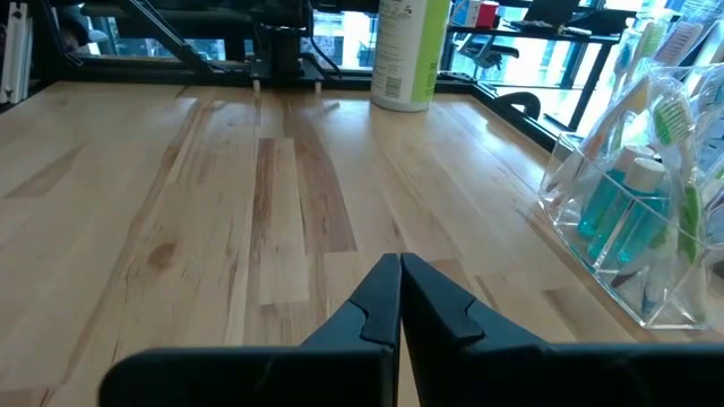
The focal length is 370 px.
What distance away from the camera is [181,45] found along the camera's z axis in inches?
23.21

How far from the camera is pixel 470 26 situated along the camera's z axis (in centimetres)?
214.5

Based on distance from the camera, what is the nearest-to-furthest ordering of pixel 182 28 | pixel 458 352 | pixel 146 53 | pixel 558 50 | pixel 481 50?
pixel 458 352 < pixel 146 53 < pixel 182 28 < pixel 481 50 < pixel 558 50

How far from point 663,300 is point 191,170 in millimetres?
437

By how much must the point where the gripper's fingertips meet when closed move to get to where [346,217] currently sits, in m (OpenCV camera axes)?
(-0.032, -0.005, 0.234)

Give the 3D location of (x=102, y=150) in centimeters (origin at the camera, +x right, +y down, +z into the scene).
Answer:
(-29.8, -5.8, 40.2)

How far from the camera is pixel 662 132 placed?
0.212 meters

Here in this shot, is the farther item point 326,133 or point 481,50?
point 481,50

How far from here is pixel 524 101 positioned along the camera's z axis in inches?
25.26

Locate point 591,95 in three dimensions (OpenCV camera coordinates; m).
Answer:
(1.830, -0.887, 2.993)

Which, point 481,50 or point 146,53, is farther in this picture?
point 481,50

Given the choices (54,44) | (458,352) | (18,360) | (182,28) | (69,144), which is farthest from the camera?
(182,28)

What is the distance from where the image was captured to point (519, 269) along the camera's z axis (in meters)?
0.306

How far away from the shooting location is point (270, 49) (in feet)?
2.066

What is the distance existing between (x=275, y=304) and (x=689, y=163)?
0.889 feet

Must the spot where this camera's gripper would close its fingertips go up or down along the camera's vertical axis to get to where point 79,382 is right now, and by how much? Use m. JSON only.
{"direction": "down", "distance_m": 0.077}

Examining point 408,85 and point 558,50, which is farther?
point 558,50

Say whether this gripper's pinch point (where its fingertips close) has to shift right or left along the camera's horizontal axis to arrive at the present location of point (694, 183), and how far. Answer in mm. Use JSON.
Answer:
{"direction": "right", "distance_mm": 184}

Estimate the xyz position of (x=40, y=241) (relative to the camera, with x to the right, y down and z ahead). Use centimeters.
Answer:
(-25.2, 3.0, 27.5)

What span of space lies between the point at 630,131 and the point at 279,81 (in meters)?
0.529

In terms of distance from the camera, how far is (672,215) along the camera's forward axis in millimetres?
240

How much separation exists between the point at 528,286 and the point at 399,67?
1.323ft

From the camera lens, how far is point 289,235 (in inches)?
12.32

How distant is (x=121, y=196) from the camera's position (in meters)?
0.336

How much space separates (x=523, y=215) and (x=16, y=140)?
0.559 meters

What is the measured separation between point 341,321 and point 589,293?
0.292 meters

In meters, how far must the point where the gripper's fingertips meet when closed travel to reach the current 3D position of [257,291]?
0.179
